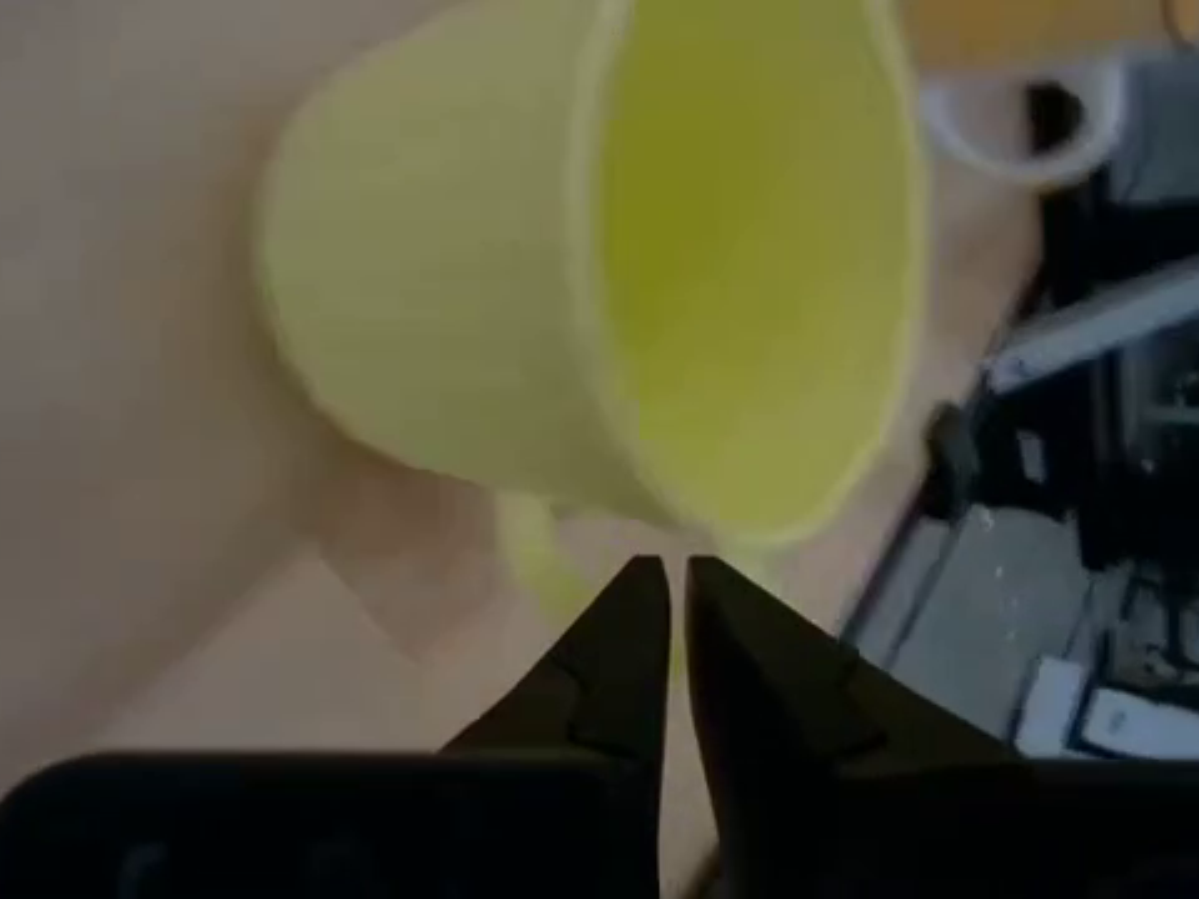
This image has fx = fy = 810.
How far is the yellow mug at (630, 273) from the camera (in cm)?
15.2
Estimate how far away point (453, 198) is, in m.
0.112
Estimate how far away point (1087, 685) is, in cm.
368.5
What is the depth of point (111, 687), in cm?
14.0
